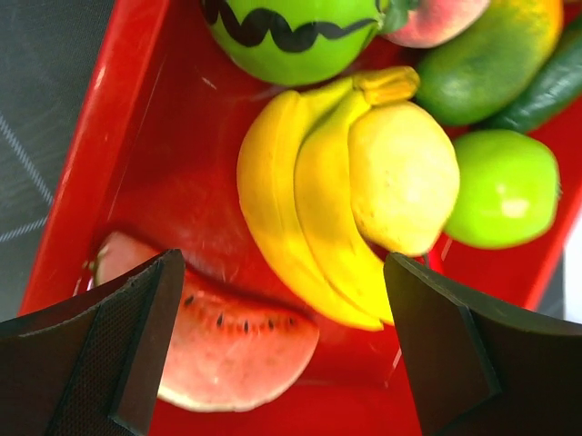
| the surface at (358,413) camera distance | 26.6 centimeters |
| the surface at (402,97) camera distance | 18.5 centimeters |
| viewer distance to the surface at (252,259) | 22.8 centimeters |
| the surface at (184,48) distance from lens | 18.0 centimeters |
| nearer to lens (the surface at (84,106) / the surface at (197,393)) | the surface at (84,106) |
